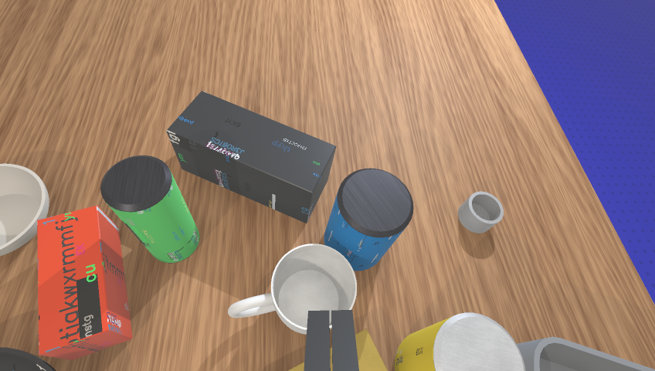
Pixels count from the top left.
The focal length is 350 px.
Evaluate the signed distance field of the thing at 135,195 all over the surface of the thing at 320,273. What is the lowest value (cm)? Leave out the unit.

8.1

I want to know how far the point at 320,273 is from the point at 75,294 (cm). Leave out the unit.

22.9

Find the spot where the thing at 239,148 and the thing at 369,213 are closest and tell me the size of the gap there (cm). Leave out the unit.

2.4

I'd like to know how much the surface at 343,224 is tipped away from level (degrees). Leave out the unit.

89

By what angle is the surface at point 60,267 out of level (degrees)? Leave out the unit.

0

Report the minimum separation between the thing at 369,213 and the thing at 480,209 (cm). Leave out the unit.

11.0

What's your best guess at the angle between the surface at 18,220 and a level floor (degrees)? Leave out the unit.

0

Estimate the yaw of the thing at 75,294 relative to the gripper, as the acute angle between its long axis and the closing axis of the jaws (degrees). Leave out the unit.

69

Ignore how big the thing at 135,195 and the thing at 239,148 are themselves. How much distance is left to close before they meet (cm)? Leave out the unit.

5.7

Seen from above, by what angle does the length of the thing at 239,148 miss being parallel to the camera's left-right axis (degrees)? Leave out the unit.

22

